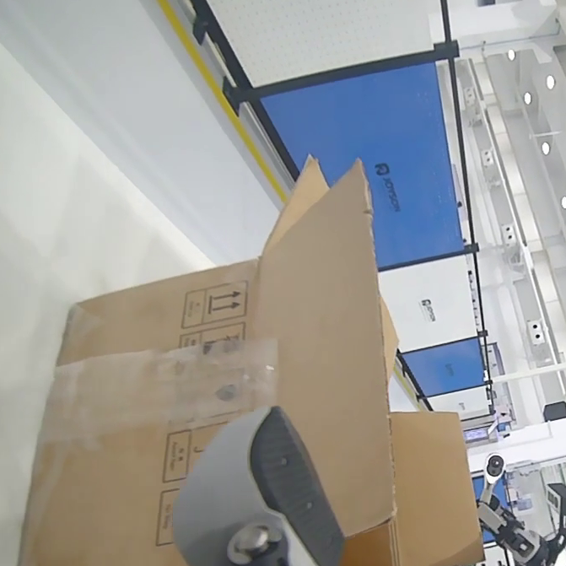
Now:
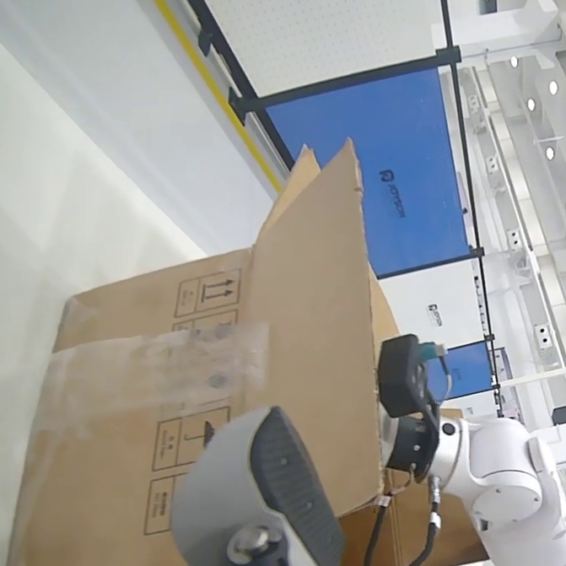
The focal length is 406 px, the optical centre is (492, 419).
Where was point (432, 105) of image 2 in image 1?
[429, 98]
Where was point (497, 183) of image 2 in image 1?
[492, 177]
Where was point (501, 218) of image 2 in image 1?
[495, 213]
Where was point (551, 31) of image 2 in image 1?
[549, 25]
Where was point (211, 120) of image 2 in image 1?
[204, 109]
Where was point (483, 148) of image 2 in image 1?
[479, 142]
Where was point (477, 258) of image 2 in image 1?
[471, 253]
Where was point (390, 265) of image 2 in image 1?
[385, 259]
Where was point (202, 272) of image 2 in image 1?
[208, 283]
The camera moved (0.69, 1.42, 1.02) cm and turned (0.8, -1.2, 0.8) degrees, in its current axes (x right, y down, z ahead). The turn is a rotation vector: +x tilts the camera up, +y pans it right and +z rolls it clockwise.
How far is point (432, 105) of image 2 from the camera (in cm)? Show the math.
Match in image 1: (429, 98)
Lens distortion: too large to triangulate
Depth by eye: about 213.4 cm
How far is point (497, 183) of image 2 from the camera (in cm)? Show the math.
Match in image 1: (492, 177)
Lens distortion: small
Without the rotation = (492, 177) rotated by (-0.8, 1.2, -0.8) degrees = (497, 185)
Parallax in y = 185 - 183 = 2 px, too small to triangulate
Depth by eye: about 687.2 cm
